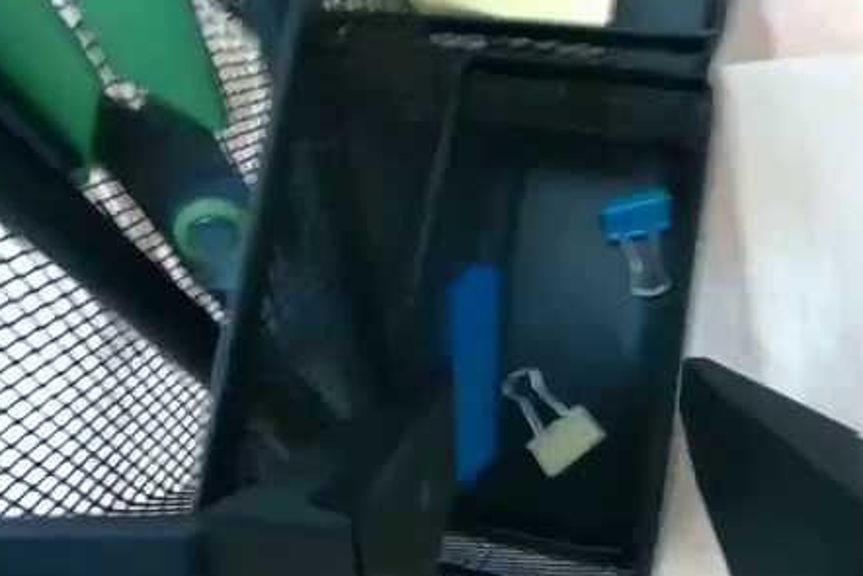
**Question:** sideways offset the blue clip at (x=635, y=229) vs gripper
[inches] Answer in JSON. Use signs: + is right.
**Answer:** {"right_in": 0.8}

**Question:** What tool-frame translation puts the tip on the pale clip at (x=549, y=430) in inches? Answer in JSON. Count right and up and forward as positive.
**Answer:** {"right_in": -0.1, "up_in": -1.2, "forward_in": 1.3}

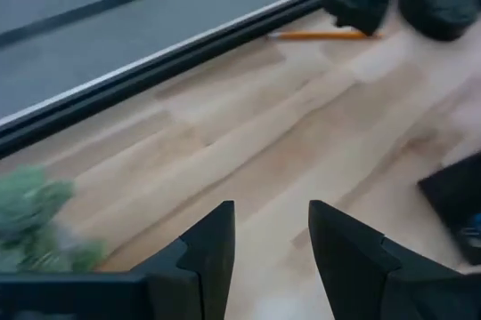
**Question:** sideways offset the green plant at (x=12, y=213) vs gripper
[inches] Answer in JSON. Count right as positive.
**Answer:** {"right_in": -5.5}

